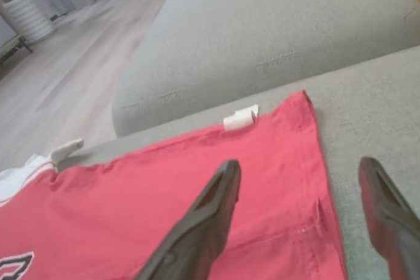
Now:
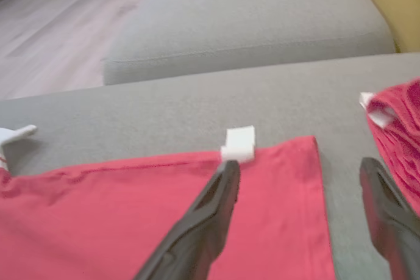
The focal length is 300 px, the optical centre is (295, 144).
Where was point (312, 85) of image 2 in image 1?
[350, 105]
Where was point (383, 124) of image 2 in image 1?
out of view
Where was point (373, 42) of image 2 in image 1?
[410, 28]
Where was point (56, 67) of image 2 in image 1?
[82, 112]
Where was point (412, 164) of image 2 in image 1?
out of view
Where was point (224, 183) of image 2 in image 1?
on the gripper
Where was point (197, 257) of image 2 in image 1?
on the gripper
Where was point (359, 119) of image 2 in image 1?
out of view
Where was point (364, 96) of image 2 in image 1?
out of view
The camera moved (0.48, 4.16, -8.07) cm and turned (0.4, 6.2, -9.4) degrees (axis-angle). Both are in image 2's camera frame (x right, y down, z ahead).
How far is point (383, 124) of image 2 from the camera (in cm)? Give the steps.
Same point in image 1: out of view, so can't triangulate
Depth ≈ 25.9 cm
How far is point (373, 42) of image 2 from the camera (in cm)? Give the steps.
Same point in image 1: (410, 28)
Lens distortion: small
Corrected for the turn = (410, 28) rotated by (-0.4, -6.2, 9.4) degrees = (390, 52)
Disparity in x = 390 - 373 = 17 px
Pixels from centre = 390 - 295 = 95 px
Depth = (focal length * move right - pixels from centre * move ahead) / disparity = (300 * 0.48 - 95 * (-8.07)) / 17 = (144 - (-766.65)) / 17 = 910.65 / 17 = 53.6 cm
